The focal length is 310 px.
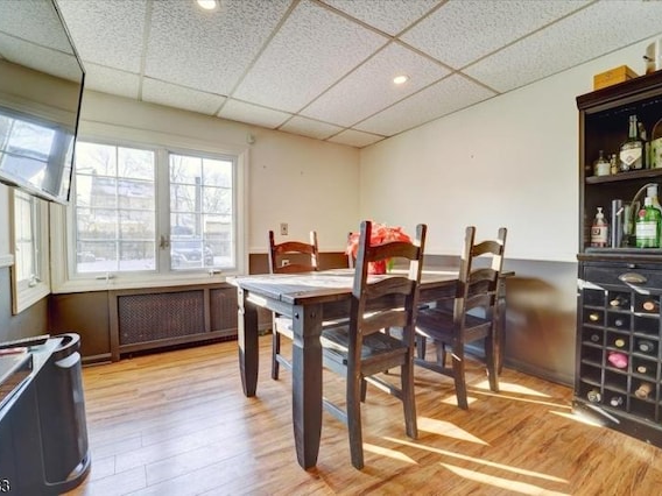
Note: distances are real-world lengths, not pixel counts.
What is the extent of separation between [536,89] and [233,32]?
230 centimetres

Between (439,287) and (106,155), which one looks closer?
(439,287)

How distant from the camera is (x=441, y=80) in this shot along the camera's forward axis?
2489 millimetres

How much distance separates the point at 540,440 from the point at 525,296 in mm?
1184

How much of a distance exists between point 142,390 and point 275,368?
37.0 inches

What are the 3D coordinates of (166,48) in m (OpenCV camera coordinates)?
(-1.08, -1.30, 1.96)

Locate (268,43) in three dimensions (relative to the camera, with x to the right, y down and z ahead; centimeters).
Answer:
(-40, -131, 195)

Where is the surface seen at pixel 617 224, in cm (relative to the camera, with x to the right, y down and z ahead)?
(166, -14, 187)

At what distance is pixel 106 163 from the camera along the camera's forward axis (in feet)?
8.88

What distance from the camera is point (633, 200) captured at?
1.96 m

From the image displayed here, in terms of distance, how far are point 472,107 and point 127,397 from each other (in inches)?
144

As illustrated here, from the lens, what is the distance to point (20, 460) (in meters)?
1.17

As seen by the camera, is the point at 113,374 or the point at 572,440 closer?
the point at 572,440

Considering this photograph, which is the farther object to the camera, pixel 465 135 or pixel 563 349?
pixel 465 135

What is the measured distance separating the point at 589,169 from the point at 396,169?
200cm

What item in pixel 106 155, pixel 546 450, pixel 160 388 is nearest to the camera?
pixel 546 450

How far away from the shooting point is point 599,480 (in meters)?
1.42

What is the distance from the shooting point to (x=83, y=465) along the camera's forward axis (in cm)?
136

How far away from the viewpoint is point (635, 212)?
1906 mm

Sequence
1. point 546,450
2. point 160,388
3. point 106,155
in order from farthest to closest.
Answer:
point 106,155 → point 160,388 → point 546,450

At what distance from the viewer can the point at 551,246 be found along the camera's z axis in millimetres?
2435

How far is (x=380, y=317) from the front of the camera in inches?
61.0

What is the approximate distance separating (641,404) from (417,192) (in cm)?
238
